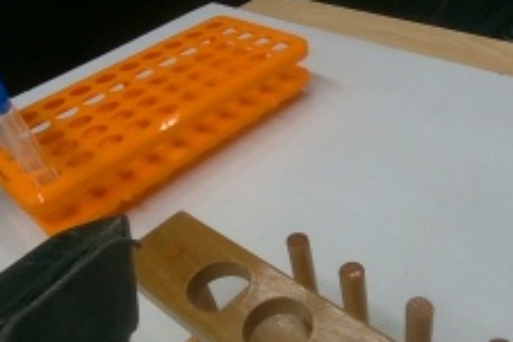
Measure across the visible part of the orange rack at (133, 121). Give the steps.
True size ≈ 23.6 cm
Edge pixels: (7, 191), (307, 46)
Apparent size = √((307 − 7)² + (191 − 46)²) = 333 px
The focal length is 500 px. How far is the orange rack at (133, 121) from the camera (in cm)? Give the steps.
Depth = focal length × true size ÷ apparent size = 500 × 23.6 ÷ 333 = 35.4 cm
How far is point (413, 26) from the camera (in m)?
0.555
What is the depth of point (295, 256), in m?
0.206
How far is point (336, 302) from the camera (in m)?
0.268
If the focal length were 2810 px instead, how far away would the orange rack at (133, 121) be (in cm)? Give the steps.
Depth = focal length × true size ÷ apparent size = 2810 × 23.6 ÷ 333 = 199.1 cm
